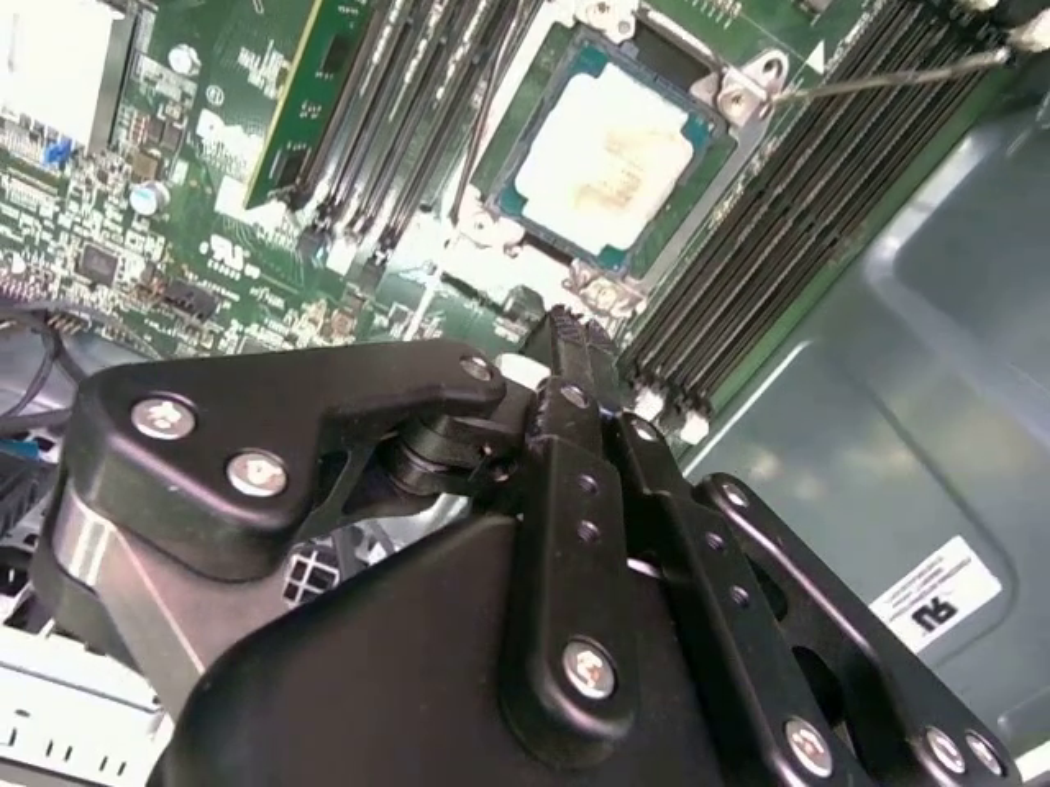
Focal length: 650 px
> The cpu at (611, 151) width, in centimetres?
Around 4.3 centimetres.
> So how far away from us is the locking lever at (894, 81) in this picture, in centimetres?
Around 18.5 centimetres.
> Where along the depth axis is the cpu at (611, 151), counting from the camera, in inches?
Around 7.5 inches.
